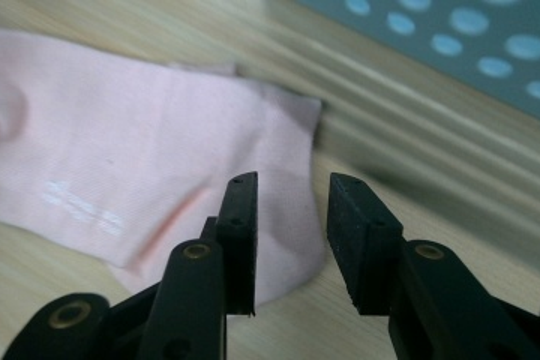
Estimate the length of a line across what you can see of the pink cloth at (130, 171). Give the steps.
Physical size ≈ 8.9 cm
Opposite edges: (111, 266), (153, 64)
Apparent size = √((153 − 111)² + (266 − 64)²) = 206 px
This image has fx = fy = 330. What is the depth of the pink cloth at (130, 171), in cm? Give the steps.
Depth = focal length × physical size / apparent size = 330 × 8.9 / 206 = 14.3 cm
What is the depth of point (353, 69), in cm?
12.4
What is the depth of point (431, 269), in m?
0.064
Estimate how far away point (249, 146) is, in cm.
13.1
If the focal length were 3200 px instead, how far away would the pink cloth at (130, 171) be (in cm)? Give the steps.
Depth = focal length × physical size / apparent size = 3200 × 8.9 / 206 = 138.3 cm
